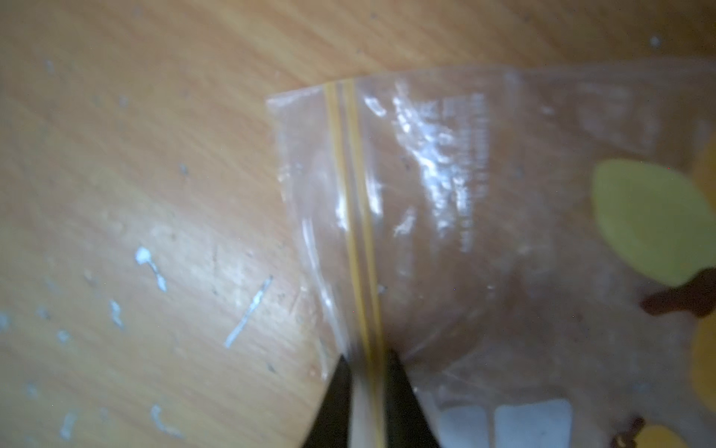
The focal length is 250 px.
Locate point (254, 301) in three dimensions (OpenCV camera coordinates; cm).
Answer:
(-3.9, 2.6, 9.0)

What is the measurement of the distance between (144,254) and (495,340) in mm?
126

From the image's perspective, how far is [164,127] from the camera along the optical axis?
0.081 meters

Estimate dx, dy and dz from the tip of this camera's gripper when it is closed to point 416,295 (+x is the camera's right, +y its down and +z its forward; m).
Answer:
(0.018, -0.027, -0.011)

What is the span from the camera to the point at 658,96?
76 mm

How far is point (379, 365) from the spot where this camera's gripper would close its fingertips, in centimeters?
1.0

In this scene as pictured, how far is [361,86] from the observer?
78 mm

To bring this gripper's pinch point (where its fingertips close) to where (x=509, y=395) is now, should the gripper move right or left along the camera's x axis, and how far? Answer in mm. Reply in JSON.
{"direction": "right", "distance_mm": 53}

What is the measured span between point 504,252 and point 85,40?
146 millimetres

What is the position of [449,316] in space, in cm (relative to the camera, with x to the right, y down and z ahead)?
(3.0, 3.0, 8.6)

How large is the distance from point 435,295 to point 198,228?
0.084 meters

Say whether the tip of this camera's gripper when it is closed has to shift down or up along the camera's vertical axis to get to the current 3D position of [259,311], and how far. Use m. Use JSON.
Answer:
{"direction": "up", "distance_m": 0.021}

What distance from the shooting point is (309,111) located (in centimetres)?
7.9

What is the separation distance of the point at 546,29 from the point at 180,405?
17.5 centimetres

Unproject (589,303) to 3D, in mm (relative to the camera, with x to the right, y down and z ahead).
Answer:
(79, 26, 87)

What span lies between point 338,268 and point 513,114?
7.1cm

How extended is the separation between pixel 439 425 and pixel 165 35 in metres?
0.152

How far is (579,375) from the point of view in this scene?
91 mm

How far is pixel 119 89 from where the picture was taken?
7.9 centimetres

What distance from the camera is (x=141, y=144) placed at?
0.082 metres

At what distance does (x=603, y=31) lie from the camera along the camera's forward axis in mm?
74

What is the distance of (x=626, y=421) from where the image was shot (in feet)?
0.308
